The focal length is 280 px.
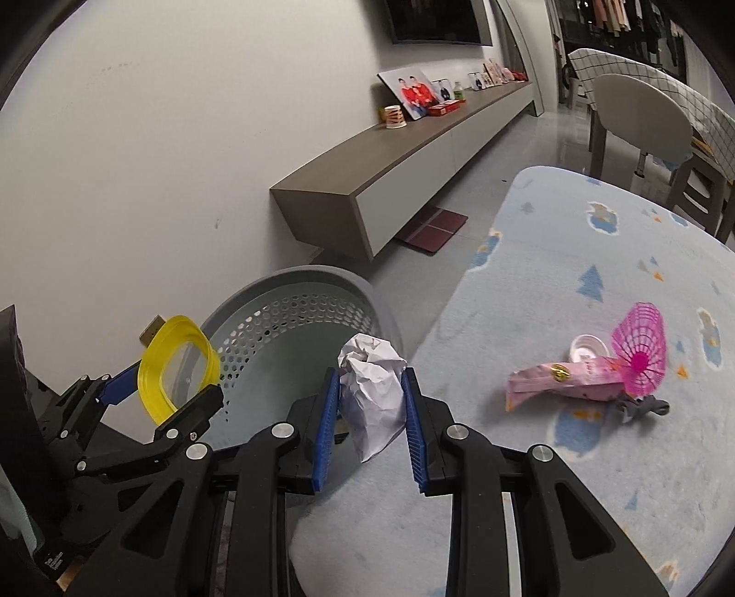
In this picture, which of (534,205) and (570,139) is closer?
(534,205)

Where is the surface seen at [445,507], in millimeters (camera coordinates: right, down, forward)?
(54, 136, 159)

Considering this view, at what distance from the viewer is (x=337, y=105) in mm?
773

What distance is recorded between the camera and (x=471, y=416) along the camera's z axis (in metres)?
0.198

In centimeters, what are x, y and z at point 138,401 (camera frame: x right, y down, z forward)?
(-67.4, 25.5, 58.9)

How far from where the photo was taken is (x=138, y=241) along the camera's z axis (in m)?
0.495

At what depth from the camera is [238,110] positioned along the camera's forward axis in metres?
0.548

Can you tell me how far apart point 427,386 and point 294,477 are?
0.175 metres

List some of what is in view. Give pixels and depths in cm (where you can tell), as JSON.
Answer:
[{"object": "pink snack wrapper", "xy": [561, 386], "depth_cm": 16.0}, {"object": "light blue patterned cloth", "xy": [605, 470]}, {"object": "lid", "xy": [179, 368]}, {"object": "basket", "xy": [294, 331], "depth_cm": 39.3}, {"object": "small white cup", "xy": [586, 347], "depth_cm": 19.7}, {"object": "long low cabinet", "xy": [391, 170], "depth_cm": 64.5}]

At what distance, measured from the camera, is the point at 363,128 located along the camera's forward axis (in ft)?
2.953

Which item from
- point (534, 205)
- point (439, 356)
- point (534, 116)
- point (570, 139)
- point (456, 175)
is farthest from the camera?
point (534, 116)

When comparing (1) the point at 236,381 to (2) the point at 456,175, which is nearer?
(1) the point at 236,381

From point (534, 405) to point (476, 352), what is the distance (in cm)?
6.9

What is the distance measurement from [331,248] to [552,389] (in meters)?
0.704

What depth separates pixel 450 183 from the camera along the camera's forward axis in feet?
4.037

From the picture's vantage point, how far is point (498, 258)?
28.8 centimetres

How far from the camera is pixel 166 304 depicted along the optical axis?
60.9 centimetres

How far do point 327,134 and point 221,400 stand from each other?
3.028 feet
